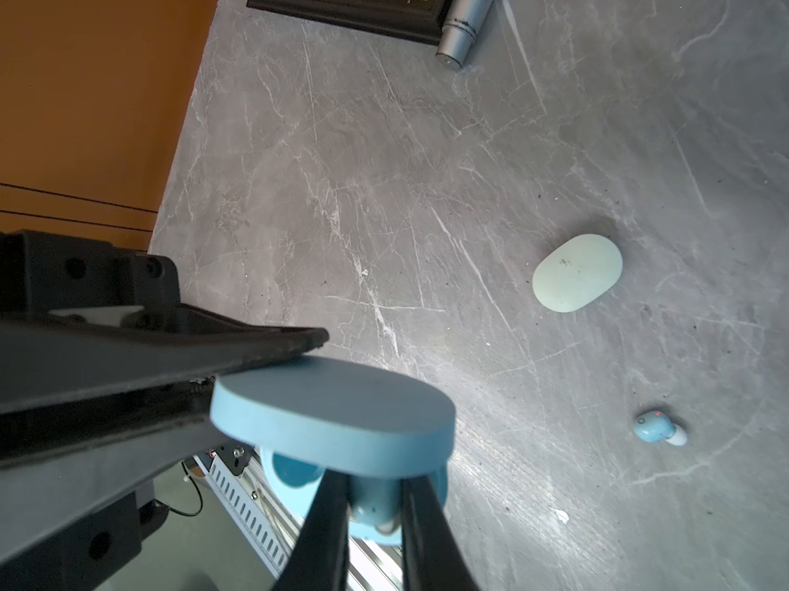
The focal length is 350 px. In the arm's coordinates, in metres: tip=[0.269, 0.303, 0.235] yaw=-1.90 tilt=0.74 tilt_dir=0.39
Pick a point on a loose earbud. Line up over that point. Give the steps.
Loose earbud: at (654, 427)
Where the gripper would land: (511, 355)
Gap right in the picture ≈ 0.089 m
Gap up in the picture ≈ -0.036 m
Picture right, in the arm's axes = (cos(yaw), sin(yaw)) = (cos(-1.90), sin(-1.90)) = (-0.323, -0.946)
Picture up, in the arm's axes = (-sin(yaw), cos(yaw)) = (0.946, -0.323)
Move = gap right × picture right + gap up × picture up = 0.089 × (-0.323, -0.946) + (-0.036) × (0.946, -0.323) = (-0.063, -0.073) m
New position = tip + move = (0.269, 0.303) + (-0.063, -0.073) = (0.206, 0.230) m
Length of the move = √((-0.063)² + (-0.073)²) = 0.096 m
Lined up already (within 0.02 m)? 0.096 ≥ 0.02, so no
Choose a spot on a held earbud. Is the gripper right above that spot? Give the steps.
Held earbud: at (372, 508)
Where the gripper would land: (511, 355)
Gap right in the picture ≈ 0.008 m, ignoring height (the point only appears left of the landing spot because of the viewpoint)
Gap up in the picture ≈ -0.002 m
Picture right, in the arm's axes = (cos(yaw), sin(yaw)) = (cos(-1.90), sin(-1.90)) = (-0.323, -0.946)
Picture up, in the arm's axes = (-sin(yaw), cos(yaw)) = (0.946, -0.323)
Move = gap right × picture right + gap up × picture up = 0.008 × (-0.323, -0.946) + (-0.002) × (0.946, -0.323) = (-0.004, -0.007) m
New position = tip + move = (0.269, 0.303) + (-0.004, -0.007) = (0.265, 0.296) m
Length of the move = √((-0.004)² + (-0.007)²) = 0.008 m
Lined up (within 0.02 m)? 0.008 < 0.02, so yes
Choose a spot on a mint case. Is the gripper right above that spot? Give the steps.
Mint case: at (577, 272)
Where the gripper would land: (511, 355)
Gap right in the picture ≈ 0.049 m
Gap up in the picture ≈ 0.060 m
Picture right, in the arm's axes = (cos(yaw), sin(yaw)) = (cos(-1.90), sin(-1.90)) = (-0.323, -0.946)
Picture up, in the arm's axes = (-sin(yaw), cos(yaw)) = (0.946, -0.323)
Move = gap right × picture right + gap up × picture up = 0.049 × (-0.323, -0.946) + 0.060 × (0.946, -0.323) = (0.041, -0.066) m
New position = tip + move = (0.269, 0.303) + (0.041, -0.066) = (0.310, 0.237) m
Length of the move = √(0.041² + (-0.066)²) = 0.078 m
Lined up (within 0.02 m)? 0.078 ≥ 0.02, so no
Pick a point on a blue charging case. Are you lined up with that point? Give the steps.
Blue charging case: at (331, 418)
Where the gripper would land: (511, 355)
Gap right in the picture ≈ 0.008 m, ignoring height (the point only appears left of the landing spot because of the viewpoint)
Gap up in the picture ≈ 0.022 m, ignoring height (the point only appears below the landing spot because of the viewpoint)
Picture right, in the arm's axes = (cos(yaw), sin(yaw)) = (cos(-1.90), sin(-1.90)) = (-0.323, -0.946)
Picture up, in the arm's axes = (-sin(yaw), cos(yaw)) = (0.946, -0.323)
Move = gap right × picture right + gap up × picture up = 0.008 × (-0.323, -0.946) + 0.022 × (0.946, -0.323) = (0.018, -0.015) m
New position = tip + move = (0.269, 0.303) + (0.018, -0.015) = (0.287, 0.288) m
Length of the move = √(0.018² + (-0.015)²) = 0.023 m
Lined up (within 0.02 m)? 0.023 ≥ 0.02, so no
